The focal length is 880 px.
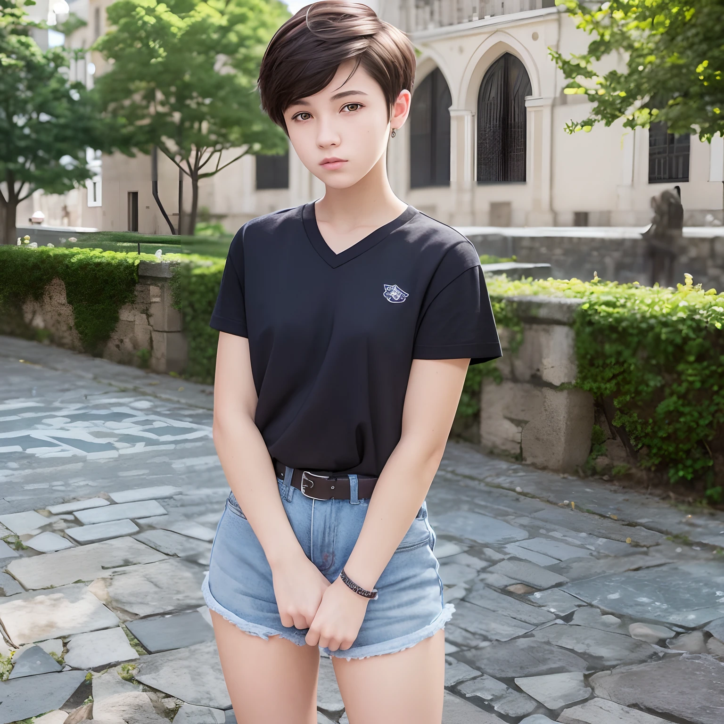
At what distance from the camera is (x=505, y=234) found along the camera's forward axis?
7.06 metres

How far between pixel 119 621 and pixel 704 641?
2243 millimetres

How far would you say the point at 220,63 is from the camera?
8.62 meters

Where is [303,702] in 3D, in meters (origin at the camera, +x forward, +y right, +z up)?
(1.43, -0.10, -0.55)

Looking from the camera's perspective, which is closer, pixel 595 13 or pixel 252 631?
pixel 252 631

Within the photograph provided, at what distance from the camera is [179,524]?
15.1 feet

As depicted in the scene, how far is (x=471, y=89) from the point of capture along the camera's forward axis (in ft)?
22.6

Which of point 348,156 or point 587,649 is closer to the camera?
point 348,156

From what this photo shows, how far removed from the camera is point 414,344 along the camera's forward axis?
1.38 metres

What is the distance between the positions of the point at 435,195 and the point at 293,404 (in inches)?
238

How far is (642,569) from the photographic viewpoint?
4.13m

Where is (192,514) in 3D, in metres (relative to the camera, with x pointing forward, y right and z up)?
(4.79, -0.93, -0.83)

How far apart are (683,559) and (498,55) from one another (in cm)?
423

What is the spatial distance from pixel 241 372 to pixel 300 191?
6820 millimetres

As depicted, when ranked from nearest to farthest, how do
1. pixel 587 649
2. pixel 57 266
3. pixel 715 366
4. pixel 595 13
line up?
pixel 587 649 < pixel 715 366 < pixel 595 13 < pixel 57 266

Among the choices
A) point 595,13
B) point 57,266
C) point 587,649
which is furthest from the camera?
point 57,266

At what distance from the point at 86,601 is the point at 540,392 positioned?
324 cm

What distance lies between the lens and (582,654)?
10.5ft

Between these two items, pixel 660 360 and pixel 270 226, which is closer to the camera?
pixel 270 226

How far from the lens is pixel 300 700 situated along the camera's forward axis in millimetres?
1424

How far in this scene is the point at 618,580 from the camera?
3973 mm

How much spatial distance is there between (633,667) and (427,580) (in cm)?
201

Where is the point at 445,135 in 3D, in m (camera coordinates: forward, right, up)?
(7.13, 0.68, 1.84)
